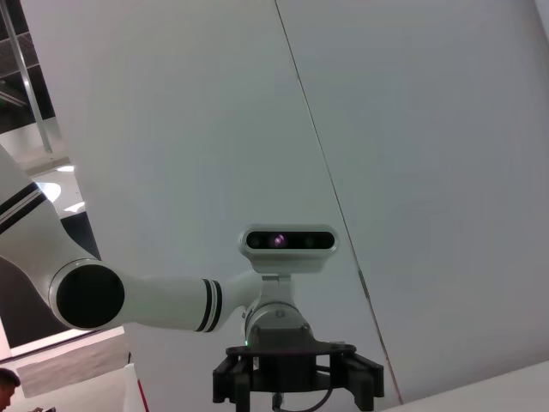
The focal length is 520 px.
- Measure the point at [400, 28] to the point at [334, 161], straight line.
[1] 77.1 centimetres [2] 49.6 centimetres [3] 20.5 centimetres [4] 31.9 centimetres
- [3] 20.5 centimetres
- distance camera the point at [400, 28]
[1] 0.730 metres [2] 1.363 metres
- [1] 0.730 metres
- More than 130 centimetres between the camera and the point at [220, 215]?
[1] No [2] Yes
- [1] No
